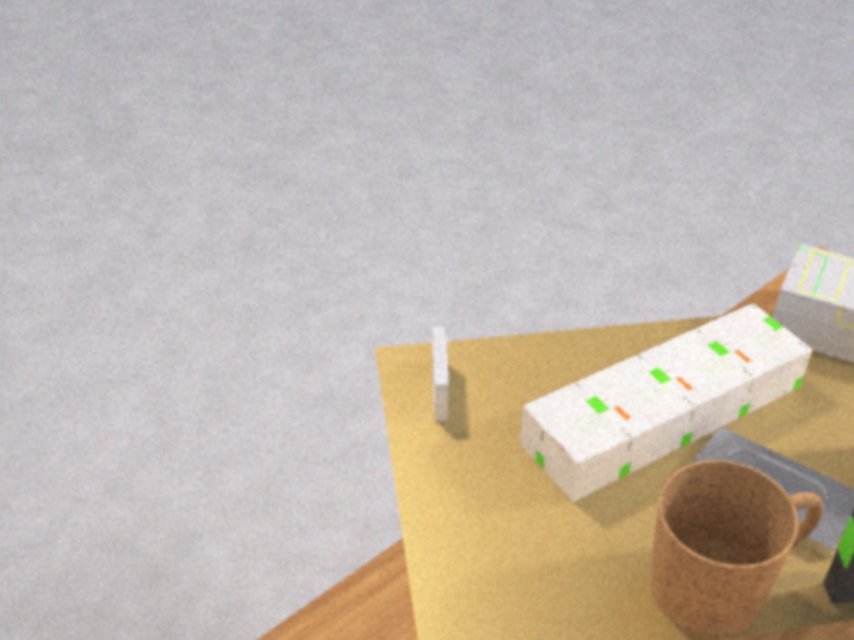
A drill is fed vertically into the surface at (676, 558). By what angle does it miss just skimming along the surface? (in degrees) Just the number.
3
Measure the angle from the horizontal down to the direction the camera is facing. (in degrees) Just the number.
40
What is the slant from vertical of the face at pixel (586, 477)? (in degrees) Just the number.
0
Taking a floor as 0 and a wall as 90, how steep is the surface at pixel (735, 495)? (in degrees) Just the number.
87
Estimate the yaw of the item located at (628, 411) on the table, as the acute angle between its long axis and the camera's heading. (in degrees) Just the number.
60
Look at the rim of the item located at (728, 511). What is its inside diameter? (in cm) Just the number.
8.2
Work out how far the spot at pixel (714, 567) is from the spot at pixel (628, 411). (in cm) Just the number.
17.1
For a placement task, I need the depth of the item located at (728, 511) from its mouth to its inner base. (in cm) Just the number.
7.3
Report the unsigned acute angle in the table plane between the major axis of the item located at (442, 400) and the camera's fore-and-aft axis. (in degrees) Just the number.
0
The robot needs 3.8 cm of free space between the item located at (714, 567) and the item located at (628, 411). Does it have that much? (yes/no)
yes
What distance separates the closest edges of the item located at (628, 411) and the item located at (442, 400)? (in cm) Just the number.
6.0
